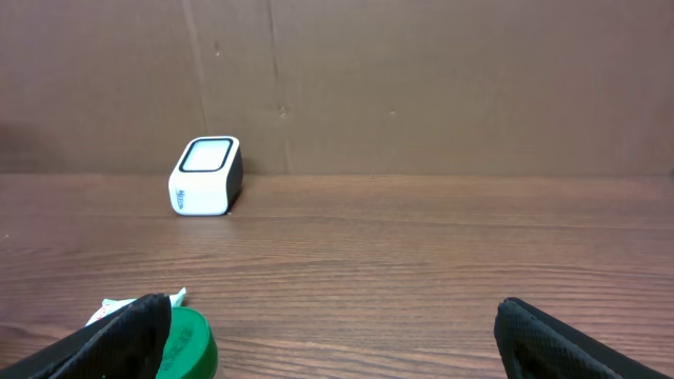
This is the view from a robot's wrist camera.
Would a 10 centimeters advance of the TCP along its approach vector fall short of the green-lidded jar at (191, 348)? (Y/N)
N.
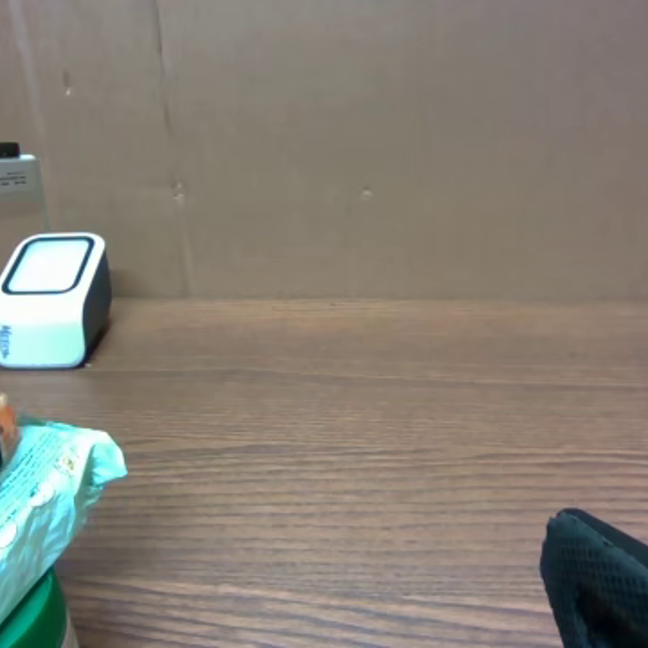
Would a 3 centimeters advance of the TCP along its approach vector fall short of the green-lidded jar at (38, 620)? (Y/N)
Y.
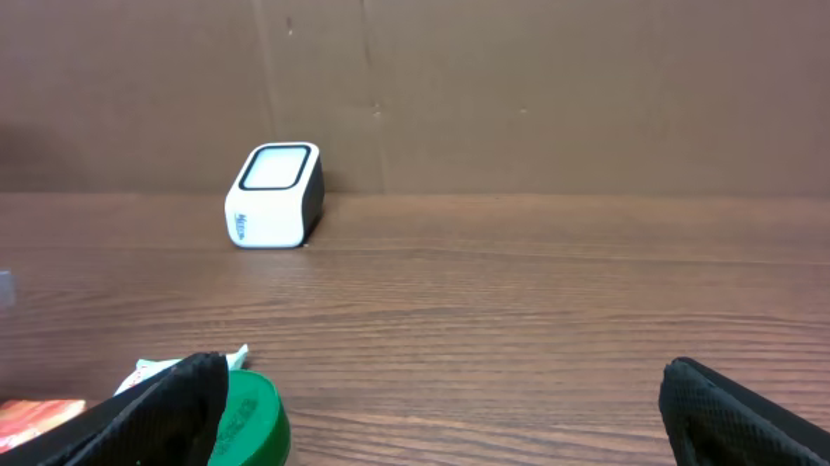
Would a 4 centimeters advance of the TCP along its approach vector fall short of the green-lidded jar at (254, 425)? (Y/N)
Y.
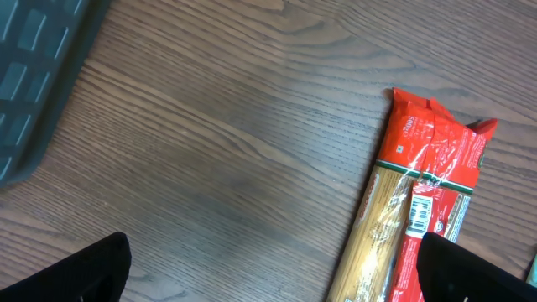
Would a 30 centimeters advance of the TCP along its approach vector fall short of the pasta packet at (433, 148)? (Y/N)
N.
